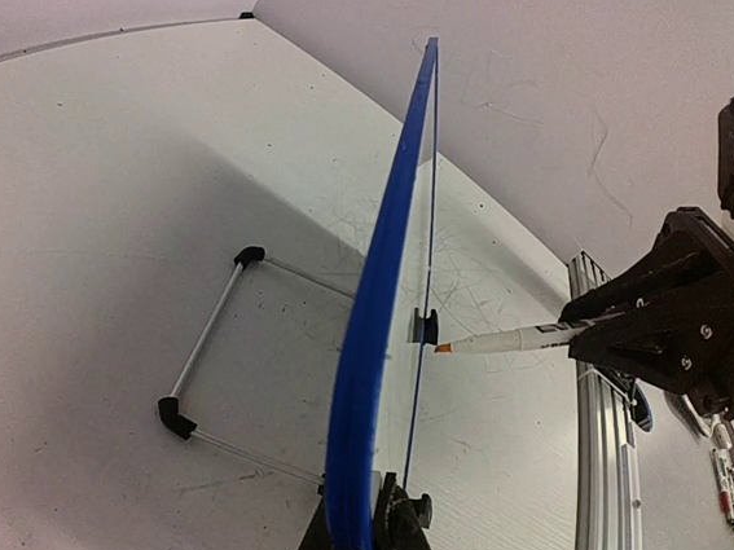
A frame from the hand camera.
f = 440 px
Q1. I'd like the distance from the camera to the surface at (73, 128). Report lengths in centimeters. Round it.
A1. 30cm.

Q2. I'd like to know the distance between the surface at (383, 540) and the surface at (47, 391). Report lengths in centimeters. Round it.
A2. 21cm.

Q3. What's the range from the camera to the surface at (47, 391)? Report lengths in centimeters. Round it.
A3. 18cm.

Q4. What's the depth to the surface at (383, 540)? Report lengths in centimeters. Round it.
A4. 7cm.

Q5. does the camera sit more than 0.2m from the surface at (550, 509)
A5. Yes.

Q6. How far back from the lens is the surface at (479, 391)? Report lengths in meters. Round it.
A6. 0.37m.

